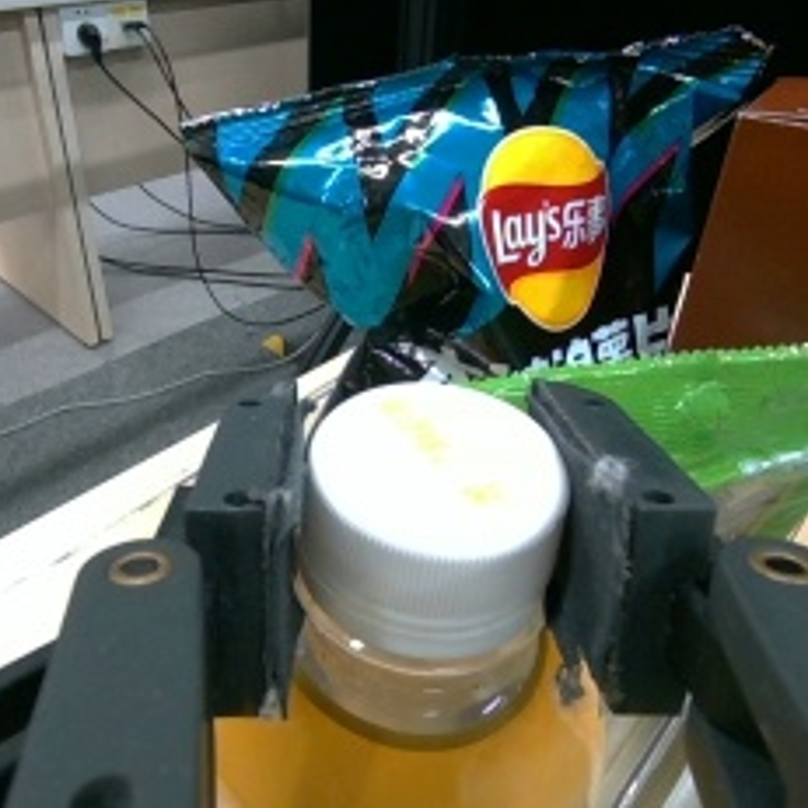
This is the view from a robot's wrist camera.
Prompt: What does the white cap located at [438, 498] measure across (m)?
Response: ~0.026 metres

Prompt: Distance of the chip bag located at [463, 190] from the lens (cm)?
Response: ~19.7 centimetres

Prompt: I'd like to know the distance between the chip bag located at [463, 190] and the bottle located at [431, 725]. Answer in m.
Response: ~0.146 metres

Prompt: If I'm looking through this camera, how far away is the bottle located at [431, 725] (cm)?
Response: ~8.3 centimetres

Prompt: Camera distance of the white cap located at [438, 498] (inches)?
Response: ~3.2 inches

